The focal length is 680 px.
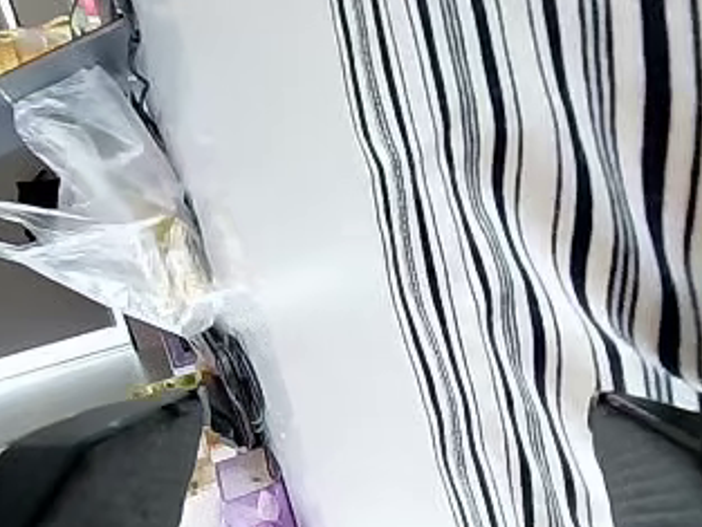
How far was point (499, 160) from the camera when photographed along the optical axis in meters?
0.144

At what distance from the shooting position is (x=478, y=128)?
0.150 metres

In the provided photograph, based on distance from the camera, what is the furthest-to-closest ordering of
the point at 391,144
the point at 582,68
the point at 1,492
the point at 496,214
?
the point at 391,144
the point at 496,214
the point at 582,68
the point at 1,492

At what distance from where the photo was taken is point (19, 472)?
6.9 cm

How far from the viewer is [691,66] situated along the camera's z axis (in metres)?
0.089

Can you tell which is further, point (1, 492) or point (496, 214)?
point (496, 214)

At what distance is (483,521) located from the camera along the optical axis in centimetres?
20.1

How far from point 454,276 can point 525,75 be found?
2.64 inches

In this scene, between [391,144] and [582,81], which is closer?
[582,81]

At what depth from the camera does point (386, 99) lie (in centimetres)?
19.7

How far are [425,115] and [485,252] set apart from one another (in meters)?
0.039

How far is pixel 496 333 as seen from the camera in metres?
0.165

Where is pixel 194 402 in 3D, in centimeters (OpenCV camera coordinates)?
(-2.3, 2.0, 9.8)

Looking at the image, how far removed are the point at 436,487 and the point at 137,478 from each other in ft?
0.581

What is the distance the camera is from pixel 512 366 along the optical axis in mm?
161

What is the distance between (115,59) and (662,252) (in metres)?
0.657

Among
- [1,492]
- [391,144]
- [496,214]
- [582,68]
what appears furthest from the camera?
[391,144]

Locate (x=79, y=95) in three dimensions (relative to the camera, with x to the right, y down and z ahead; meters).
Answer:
(-0.243, -0.147, 0.678)

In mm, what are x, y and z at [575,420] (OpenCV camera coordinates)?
(48, 33, 138)

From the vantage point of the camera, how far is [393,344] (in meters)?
0.236

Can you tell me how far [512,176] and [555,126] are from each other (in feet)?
0.063
